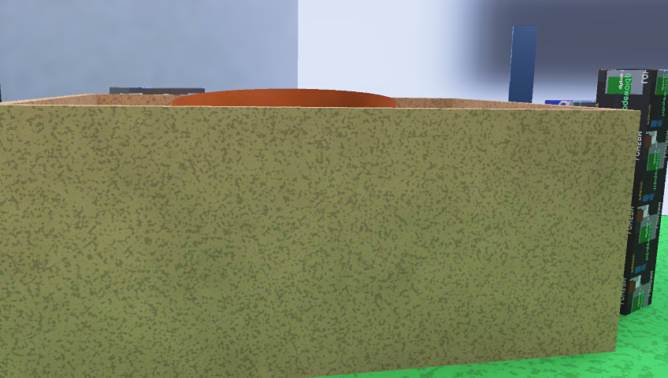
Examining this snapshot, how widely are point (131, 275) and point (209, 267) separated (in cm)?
4.4

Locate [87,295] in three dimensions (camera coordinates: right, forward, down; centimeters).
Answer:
(-14.2, 34.1, 6.1)

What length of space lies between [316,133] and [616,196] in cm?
21.0

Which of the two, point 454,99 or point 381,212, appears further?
point 454,99

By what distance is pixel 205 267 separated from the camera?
13.87 inches

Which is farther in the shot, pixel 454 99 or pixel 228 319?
pixel 454 99

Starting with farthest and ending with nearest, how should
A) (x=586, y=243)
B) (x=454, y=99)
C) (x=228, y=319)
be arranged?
(x=454, y=99) > (x=586, y=243) > (x=228, y=319)

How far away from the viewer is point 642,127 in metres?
0.464

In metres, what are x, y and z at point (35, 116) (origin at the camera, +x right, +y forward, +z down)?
(-0.160, 0.319, -0.039)

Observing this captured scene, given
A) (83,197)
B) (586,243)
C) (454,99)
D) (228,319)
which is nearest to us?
(83,197)

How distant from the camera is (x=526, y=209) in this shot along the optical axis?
1.275ft

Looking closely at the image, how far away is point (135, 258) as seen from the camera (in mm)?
343

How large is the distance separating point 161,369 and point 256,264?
0.085 metres

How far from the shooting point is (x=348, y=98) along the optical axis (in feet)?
1.437

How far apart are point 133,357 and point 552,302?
0.274m

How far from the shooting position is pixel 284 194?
13.94 inches

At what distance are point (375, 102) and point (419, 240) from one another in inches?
5.10

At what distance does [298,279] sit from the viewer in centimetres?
36.5

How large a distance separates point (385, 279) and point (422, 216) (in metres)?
0.046

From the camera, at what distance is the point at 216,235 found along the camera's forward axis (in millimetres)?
350

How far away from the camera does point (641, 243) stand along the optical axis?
48.7 centimetres

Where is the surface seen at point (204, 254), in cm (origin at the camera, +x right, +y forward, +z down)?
(-7.6, 35.1, 3.9)
